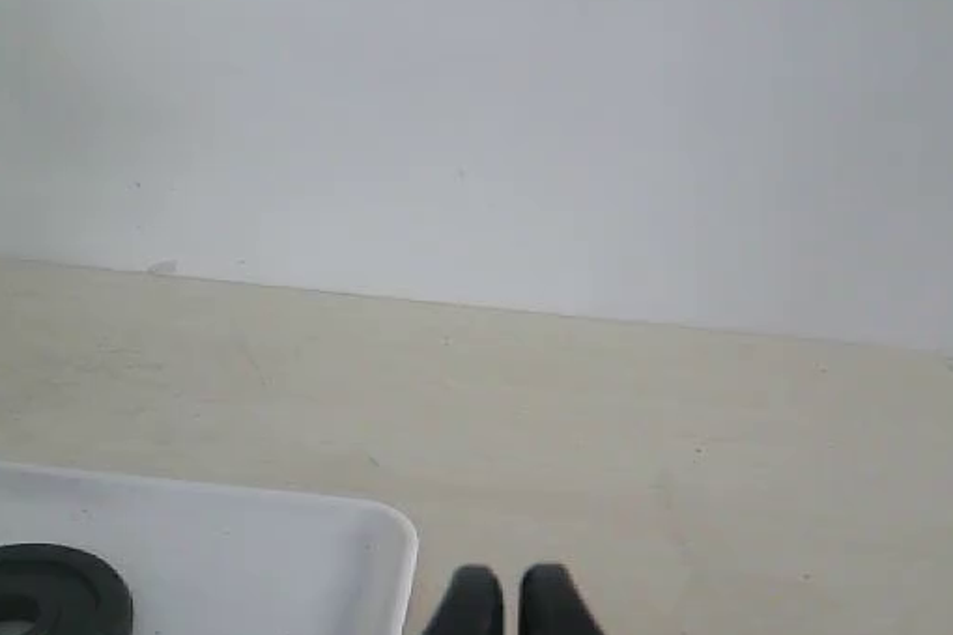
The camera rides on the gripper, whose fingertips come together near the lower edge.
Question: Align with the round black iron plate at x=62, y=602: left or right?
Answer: left

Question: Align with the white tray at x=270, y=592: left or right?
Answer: left

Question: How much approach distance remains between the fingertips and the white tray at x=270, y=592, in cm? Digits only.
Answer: 23.5

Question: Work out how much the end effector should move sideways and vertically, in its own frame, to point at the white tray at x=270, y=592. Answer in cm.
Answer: 10.5 left and 15.0 down

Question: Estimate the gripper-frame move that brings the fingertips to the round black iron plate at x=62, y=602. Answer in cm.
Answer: 17.6 left, 13.5 down and 20.7 forward

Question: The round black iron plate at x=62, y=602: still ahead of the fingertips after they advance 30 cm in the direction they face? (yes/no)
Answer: No

